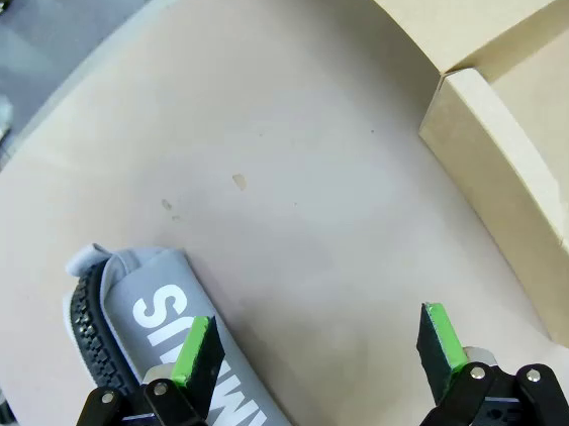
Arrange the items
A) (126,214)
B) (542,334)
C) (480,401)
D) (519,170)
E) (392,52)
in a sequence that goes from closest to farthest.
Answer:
(480,401) → (519,170) → (542,334) → (392,52) → (126,214)

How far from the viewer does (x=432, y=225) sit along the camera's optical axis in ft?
0.753

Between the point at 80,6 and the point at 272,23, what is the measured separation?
5.437ft

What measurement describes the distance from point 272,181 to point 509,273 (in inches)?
7.00

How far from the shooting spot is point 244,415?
8.24 inches

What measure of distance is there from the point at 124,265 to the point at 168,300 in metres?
0.035

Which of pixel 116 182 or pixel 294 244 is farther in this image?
pixel 116 182

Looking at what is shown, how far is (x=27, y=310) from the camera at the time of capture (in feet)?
0.945

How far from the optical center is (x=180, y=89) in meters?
0.279

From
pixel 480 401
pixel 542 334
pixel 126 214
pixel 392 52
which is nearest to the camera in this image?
pixel 480 401

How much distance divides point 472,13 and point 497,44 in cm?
2.3

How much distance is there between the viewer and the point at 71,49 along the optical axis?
4.597 feet

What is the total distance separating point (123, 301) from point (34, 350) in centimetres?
18.1

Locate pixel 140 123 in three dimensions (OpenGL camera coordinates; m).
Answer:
(-0.119, 0.074, -0.283)

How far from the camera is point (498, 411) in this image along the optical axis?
0.079 meters

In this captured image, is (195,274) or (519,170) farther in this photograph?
(195,274)

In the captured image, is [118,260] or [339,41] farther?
[339,41]

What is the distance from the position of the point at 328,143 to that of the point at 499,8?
0.144 meters

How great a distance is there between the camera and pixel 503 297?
0.213 m

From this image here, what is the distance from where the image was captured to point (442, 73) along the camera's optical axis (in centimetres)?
15.4

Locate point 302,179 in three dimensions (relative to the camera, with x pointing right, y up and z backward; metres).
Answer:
(0.012, 0.023, -0.250)

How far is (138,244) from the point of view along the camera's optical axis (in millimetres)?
269

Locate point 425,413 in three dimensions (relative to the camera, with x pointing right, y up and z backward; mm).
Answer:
(97, -139, -215)
